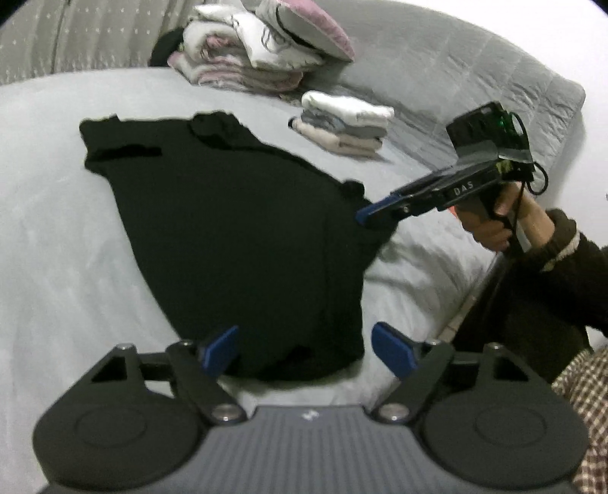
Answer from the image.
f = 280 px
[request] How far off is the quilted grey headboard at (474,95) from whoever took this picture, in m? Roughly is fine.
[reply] It's roughly 0.73 m from the lens.
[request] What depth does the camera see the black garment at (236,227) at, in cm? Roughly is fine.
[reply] Close to 27 cm.
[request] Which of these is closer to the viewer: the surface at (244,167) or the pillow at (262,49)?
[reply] It looks like the surface at (244,167) is nearer.
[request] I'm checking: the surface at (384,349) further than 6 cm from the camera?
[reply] yes
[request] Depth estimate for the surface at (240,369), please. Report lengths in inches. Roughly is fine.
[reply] Maybe 6 in.
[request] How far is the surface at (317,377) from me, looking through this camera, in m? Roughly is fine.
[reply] Approximately 0.18 m.
